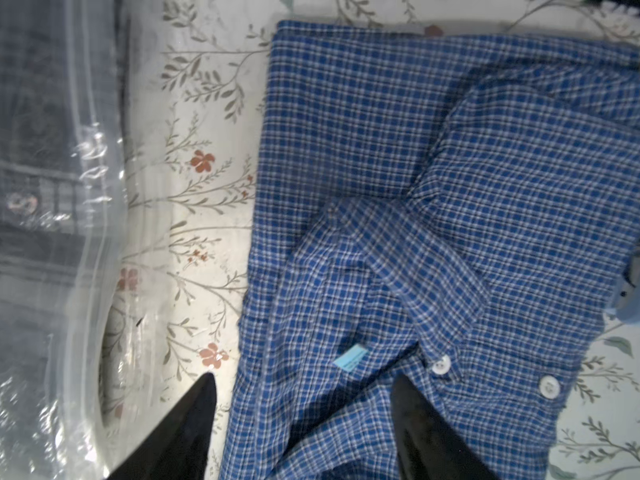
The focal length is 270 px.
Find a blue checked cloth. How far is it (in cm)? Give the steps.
Location: (461, 167)
Opposite edges: (252, 241), (611, 285)
Span in pixels = √((611 − 252)² + (285 − 241)²) = 362 px
Real span ≈ 21.6 cm
Distance = focal length × real span / span in pixels = 270 × 21.6 / 362 = 16.1 cm
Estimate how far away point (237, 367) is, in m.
0.190
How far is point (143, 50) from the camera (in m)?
0.163
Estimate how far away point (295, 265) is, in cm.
15.4
